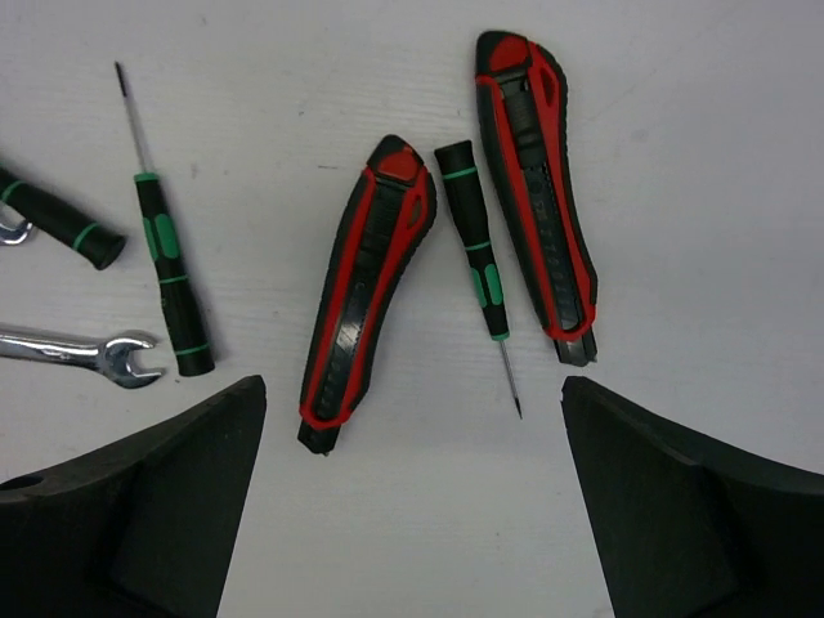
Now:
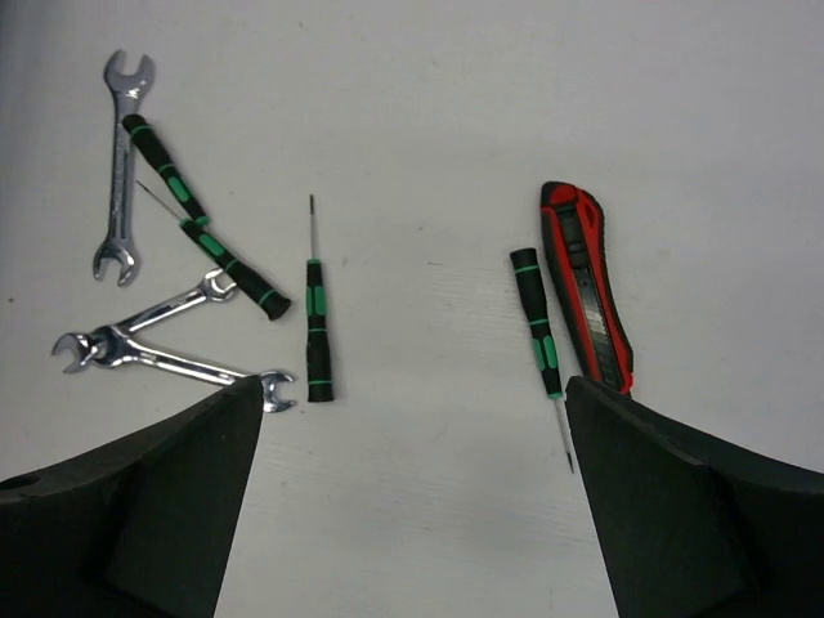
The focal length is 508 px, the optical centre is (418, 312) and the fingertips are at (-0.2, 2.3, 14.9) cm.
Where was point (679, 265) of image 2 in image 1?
[661, 150]
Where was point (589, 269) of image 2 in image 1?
[544, 168]
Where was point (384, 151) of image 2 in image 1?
out of view
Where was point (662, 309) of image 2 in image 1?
[635, 212]
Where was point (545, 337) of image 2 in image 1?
[487, 267]
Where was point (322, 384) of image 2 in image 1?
[194, 352]
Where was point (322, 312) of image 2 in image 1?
[174, 252]
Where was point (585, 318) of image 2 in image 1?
[538, 235]
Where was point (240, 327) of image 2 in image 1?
[53, 279]
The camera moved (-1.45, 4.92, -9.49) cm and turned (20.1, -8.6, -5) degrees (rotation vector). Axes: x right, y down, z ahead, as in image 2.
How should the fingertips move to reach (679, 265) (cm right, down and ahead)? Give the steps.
Match in image 1: (661, 150)
Lens distortion: small
With the camera's turn undone = (661, 150) rotated by (-20.1, 8.6, 5) degrees = (756, 354)
Parallax in y = 354 - 265 = 89 px
Pixels from centre = 354 - 312 = 42 px
Depth = (focal length * move down - pixels from centre * move ahead) / parallax = (508 * 4.92 - 42 * (-9.49)) / 89 = (2499.36 - (-398.58)) / 89 = 2897.94 / 89 = 32.6 cm
Right of the camera: about 16.9 cm
Down from the camera: about -3.0 cm
From the fingertips = (right, down, depth) - fingertips = (16.9, -3.0, 32.6) - (-0.2, 2.3, 14.9) = (17.1, -5.3, 17.7) cm
Between the fingers? no
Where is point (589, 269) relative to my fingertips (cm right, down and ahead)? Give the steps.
Match in image 1: (544, 168)
Lens distortion: small
With the camera's turn undone = (544, 168) rotated by (-20.1, 8.6, 5) degrees = (628, 363)
Parallax in y = 363 - 269 = 94 px
Pixels from centre = 363 - 312 = 51 px
Depth = (focal length * move down - pixels from centre * move ahead) / parallax = (508 * 4.92 - 51 * (-9.49)) / 94 = (2499.36 - (-483.99)) / 94 = 2983.35 / 94 = 31.7 cm
Right of the camera = (x - centre x) * depth / focal length = (589 - 418) * 31.7 / 508 = 10.7 cm
Down from the camera = (y - centre y) * depth / focal length = (269 - 312) * 31.7 / 508 = -2.7 cm
From the fingertips = (right, down, depth) - fingertips = (10.7, -2.7, 31.7) - (-0.2, 2.3, 14.9) = (10.9, -5.0, 16.8) cm
Between the fingers? no
